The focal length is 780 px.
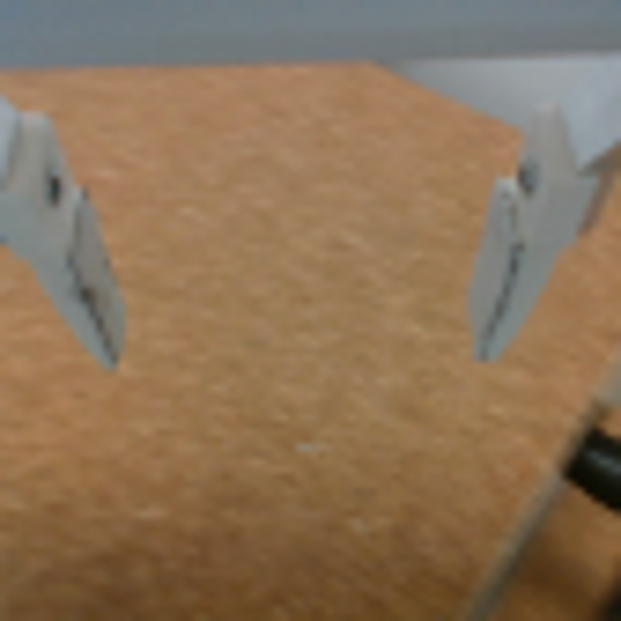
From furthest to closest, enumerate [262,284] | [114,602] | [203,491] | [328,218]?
[328,218]
[262,284]
[203,491]
[114,602]

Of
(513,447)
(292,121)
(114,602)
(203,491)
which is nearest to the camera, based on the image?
(114,602)

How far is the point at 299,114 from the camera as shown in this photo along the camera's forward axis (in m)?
0.39

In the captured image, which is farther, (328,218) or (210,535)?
(328,218)

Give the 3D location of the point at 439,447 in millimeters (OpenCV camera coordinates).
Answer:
(46, 52, 297)

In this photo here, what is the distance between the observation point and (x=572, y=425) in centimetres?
31.0

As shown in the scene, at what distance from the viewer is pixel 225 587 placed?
0.855 ft

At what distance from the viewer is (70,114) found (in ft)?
1.24

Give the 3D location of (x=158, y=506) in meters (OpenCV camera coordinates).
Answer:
(-0.056, 0.069, 0.276)

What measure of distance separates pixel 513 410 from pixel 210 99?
8.37 inches

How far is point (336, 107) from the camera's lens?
0.40 metres

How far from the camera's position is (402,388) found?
0.31 meters

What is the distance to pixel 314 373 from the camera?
12.22 inches

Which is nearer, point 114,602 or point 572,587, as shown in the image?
point 114,602

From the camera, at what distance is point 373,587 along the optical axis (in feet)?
0.87

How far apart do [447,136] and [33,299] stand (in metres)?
0.21

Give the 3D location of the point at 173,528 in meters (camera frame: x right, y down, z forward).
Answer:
(-0.050, 0.076, 0.271)

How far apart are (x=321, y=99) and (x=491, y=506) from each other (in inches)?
8.68

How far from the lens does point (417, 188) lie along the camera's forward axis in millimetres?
370

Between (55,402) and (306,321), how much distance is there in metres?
0.10

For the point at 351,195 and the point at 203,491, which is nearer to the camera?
the point at 203,491

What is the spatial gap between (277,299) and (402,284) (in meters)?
0.06

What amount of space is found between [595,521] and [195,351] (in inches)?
13.06
